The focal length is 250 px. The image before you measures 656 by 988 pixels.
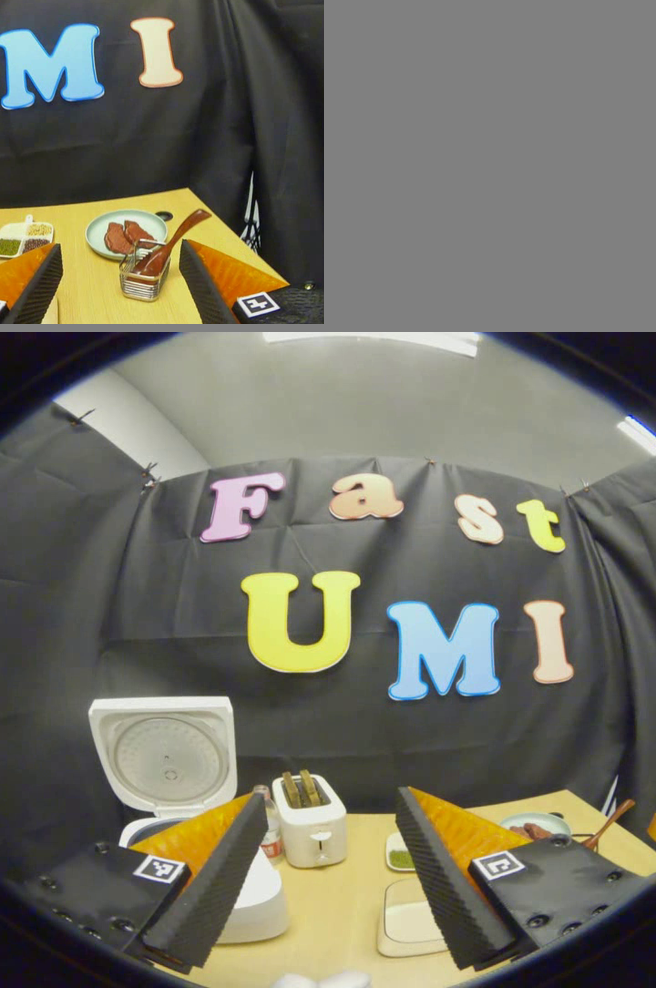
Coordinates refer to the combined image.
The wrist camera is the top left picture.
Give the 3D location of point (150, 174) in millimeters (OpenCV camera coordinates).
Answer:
(-41, 54, 902)

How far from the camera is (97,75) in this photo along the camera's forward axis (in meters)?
0.745

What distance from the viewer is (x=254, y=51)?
799 millimetres

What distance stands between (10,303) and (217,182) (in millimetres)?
914

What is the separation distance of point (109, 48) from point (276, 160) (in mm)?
721

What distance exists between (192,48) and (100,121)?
484 millimetres

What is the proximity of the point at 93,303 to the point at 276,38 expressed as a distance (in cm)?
105.0

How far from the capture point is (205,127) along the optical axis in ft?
3.027

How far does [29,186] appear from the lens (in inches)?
29.17

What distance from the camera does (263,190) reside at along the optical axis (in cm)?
82.3

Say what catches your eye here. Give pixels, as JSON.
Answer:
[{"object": "wire holder", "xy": [145, 279]}]

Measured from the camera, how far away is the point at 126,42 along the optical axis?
0.754m

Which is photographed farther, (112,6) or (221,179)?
(221,179)

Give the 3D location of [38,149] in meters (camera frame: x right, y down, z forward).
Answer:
(-0.407, -0.041, 0.723)

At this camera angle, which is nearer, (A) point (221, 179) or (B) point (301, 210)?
(B) point (301, 210)

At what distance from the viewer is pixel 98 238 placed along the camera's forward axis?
1.796 feet

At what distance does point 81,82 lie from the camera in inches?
28.67

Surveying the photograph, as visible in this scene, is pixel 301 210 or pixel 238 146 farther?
pixel 238 146
